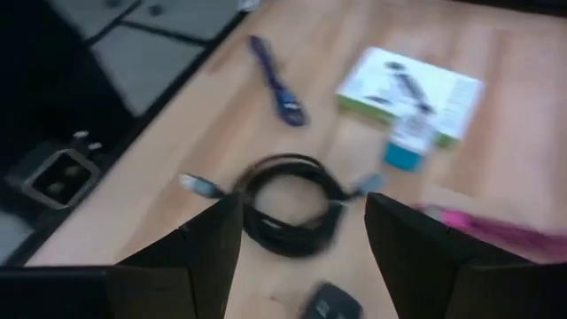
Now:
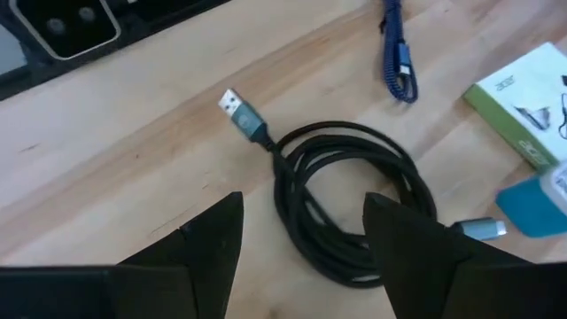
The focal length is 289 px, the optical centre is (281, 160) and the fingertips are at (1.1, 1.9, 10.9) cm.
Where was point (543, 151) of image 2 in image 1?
[389, 115]
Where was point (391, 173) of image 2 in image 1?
[310, 177]
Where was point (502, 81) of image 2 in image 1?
[353, 84]
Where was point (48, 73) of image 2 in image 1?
[58, 220]
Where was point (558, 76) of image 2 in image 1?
[382, 64]
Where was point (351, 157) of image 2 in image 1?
[280, 177]
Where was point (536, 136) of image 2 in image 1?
[385, 109]
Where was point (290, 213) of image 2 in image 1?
[252, 229]
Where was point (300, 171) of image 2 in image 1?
[251, 201]
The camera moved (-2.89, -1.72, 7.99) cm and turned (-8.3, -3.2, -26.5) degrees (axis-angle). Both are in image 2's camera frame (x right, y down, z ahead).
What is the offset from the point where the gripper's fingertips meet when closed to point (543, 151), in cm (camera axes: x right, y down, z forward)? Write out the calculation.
In image 1: (389, 115)
Lens distortion: small
Without the rotation = (389, 115) rotated by (8.3, 3.2, 26.5) degrees = (429, 131)
Parallax in x = 429 - 543 = -114 px
Pixels from centre = 429 - 281 = 148 px
Depth = (focal length * move right - pixels from centre * move ahead) / parallax = (289 * (-2.89) - 148 * 7.99) / (-114) = (-835.21 - 1182.52) / (-114) = -2017.73 / (-114) = 17.7 cm
Right of the camera ~ 16.3 cm
Down from the camera ~ -0.6 cm
Offset = (right, down, depth) - fingertips = (16.3, -0.6, 17.7) - (1.1, 1.9, 10.9) = (15.2, -2.5, 6.8) cm
If I closed now, would that point be between the fingertips? no
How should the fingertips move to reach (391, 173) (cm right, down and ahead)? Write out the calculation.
In image 1: (310, 177)
Lens distortion: small
Without the rotation = (310, 177) rotated by (8.3, 3.2, 26.5) degrees = (325, 151)
Parallax in x = 325 - 391 = -66 px
Pixels from centre = 325 - 281 = 44 px
Depth = (focal length * move right - pixels from centre * move ahead) / parallax = (289 * (-2.89) - 44 * 7.99) / (-66) = (-835.21 - 351.56) / (-66) = -1186.77 / (-66) = 18.0 cm
Right of the camera = (x - centre x) * depth / focal length = (391 - 281) * 18.0 / 289 = 6.9 cm
Down from the camera = (y - centre y) * depth / focal length = (173 - 160) * 18.0 / 289 = 0.8 cm
Offset = (right, down, depth) - fingertips = (6.9, 0.8, 18.0) - (1.1, 1.9, 10.9) = (5.8, -1.1, 7.1) cm
If I closed now, would that point be between the fingertips? no
